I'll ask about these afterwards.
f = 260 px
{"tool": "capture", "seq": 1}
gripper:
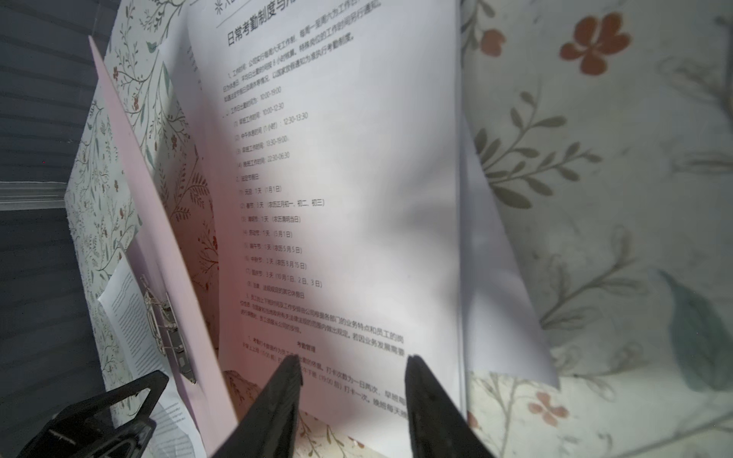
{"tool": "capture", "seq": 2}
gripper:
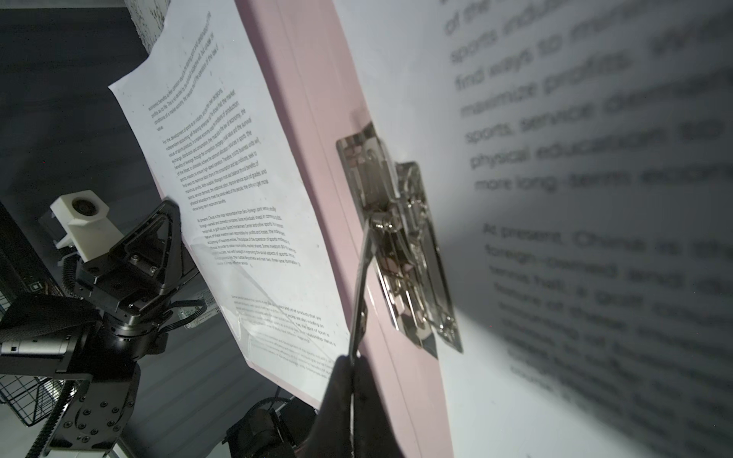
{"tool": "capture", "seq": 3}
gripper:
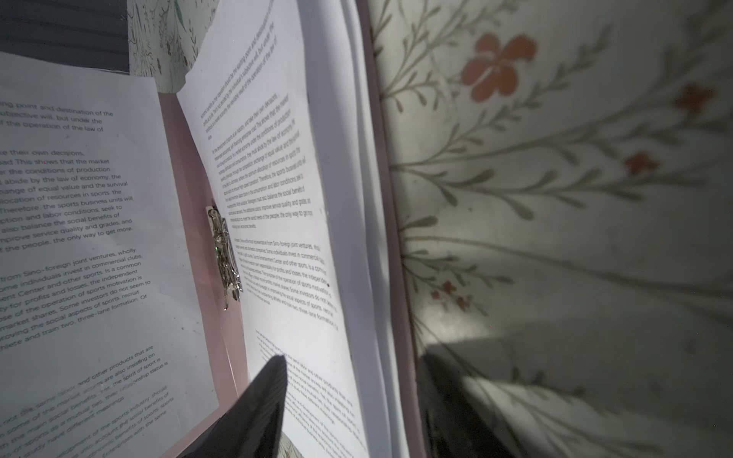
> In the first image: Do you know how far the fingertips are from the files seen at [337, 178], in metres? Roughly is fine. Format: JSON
{"result_m": 0.09}
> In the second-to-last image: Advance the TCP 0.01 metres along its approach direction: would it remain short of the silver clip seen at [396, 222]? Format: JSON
{"result": true}
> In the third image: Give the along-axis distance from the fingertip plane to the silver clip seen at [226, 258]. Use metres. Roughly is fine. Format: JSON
{"result_m": 0.14}
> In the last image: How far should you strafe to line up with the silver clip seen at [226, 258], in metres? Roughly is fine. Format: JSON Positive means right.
{"right_m": -0.12}
